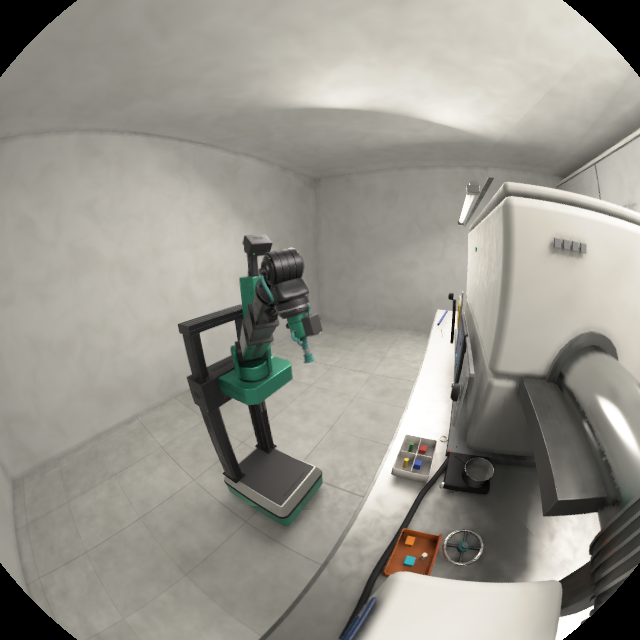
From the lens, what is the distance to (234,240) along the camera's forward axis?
3276mm

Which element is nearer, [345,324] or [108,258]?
[108,258]

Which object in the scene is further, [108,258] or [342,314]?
[342,314]

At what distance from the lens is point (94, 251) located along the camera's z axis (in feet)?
5.28

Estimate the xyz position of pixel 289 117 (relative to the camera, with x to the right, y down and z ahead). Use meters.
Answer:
(-0.356, -2.364, 2.117)

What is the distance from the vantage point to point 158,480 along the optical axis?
1.38 meters

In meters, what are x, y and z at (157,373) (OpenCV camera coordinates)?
(-1.963, 0.646, 2.421)

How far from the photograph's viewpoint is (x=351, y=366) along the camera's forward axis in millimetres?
3404

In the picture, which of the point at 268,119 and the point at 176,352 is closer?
the point at 268,119

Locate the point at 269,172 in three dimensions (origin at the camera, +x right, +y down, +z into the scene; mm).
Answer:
(-883, -2579, 3631)

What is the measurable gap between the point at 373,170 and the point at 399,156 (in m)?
0.91

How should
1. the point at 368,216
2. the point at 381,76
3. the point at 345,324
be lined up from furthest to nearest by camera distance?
1. the point at 345,324
2. the point at 368,216
3. the point at 381,76

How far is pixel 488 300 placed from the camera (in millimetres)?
813

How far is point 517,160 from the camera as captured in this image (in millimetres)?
2379

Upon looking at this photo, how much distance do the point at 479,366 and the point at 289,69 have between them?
8.315 ft

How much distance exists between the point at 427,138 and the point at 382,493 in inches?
152.55

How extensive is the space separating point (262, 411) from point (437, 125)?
360.5 centimetres

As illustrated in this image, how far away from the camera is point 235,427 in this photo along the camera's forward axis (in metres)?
2.17

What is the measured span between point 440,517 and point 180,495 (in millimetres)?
1800

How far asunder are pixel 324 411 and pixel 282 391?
654 millimetres

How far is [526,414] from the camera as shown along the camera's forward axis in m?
0.49

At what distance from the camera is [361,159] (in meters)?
3.60

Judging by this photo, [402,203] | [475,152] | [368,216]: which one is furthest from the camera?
[368,216]
